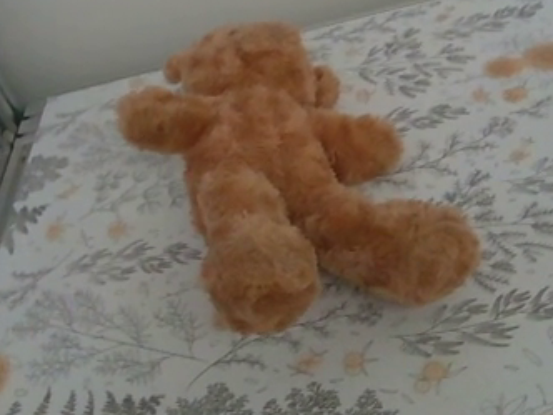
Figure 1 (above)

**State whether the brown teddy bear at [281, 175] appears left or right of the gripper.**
Left.

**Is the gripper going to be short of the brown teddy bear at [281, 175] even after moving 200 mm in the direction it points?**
Yes.

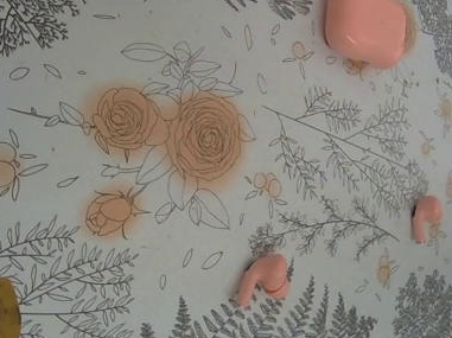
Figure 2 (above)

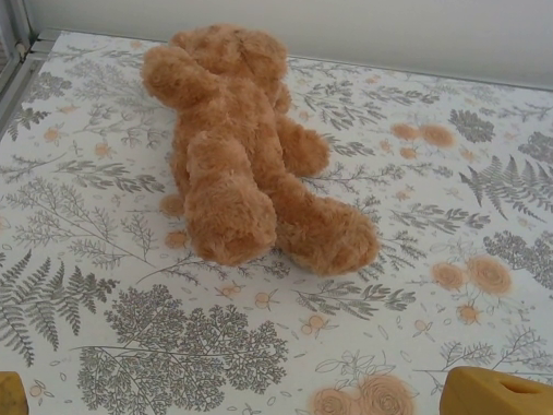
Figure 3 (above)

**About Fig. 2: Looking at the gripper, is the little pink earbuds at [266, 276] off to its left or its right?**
Right.

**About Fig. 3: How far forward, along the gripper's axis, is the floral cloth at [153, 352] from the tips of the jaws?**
185 mm.

